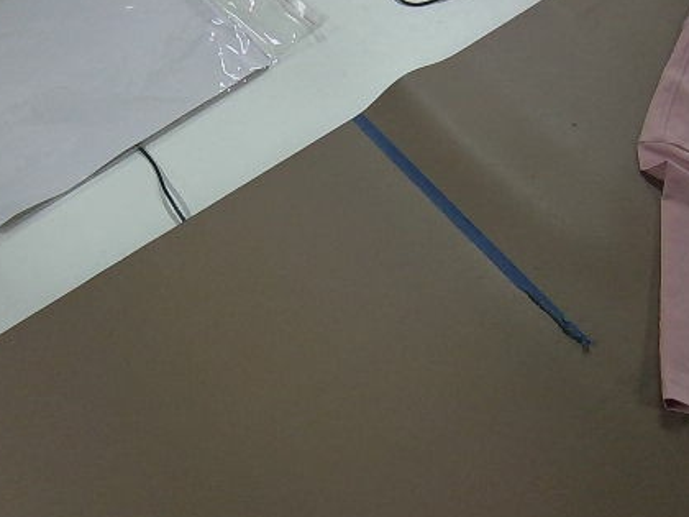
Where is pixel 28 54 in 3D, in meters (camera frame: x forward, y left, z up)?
(0.825, 0.342, 0.220)

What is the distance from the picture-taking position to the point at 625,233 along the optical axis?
0.52 m

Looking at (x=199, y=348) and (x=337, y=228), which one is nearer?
(x=199, y=348)

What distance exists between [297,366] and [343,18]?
1.480ft

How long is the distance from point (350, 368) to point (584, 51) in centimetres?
32.4

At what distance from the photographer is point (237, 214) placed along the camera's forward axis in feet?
1.87

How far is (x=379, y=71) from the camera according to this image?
767mm

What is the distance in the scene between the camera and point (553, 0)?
2.115 ft

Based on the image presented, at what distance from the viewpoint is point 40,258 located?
69.6 centimetres

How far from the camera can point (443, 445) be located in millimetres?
464

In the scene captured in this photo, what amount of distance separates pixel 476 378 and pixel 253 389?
0.14m

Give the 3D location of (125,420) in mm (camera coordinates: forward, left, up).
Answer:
(498, 143, -106)

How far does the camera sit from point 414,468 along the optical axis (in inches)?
18.09

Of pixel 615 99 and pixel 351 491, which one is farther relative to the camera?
pixel 615 99

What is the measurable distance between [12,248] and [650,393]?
55.6cm

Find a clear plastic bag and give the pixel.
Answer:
(89, 74)

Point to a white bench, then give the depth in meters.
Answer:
(360,41), 0.792 meters

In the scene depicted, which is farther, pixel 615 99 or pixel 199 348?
pixel 615 99

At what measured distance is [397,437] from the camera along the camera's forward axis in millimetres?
471
